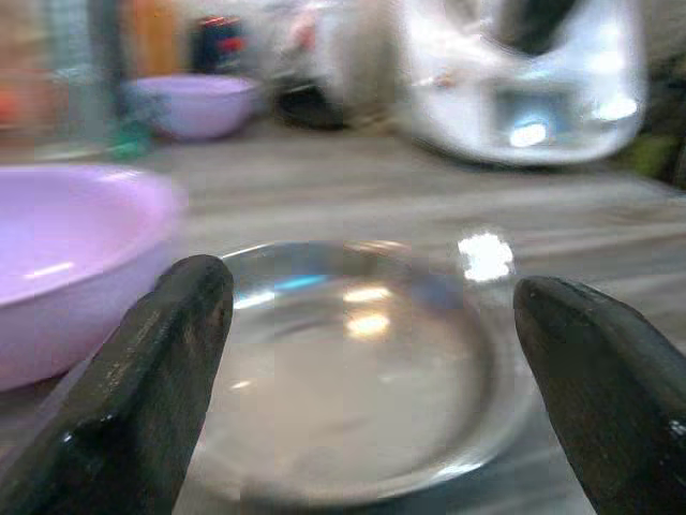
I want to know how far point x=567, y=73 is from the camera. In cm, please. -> That's 50.0 centimetres.
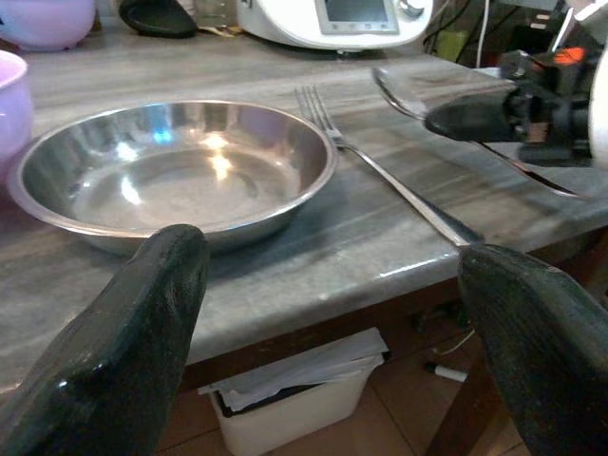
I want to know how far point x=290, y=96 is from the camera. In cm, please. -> That's 37.7 centimetres.
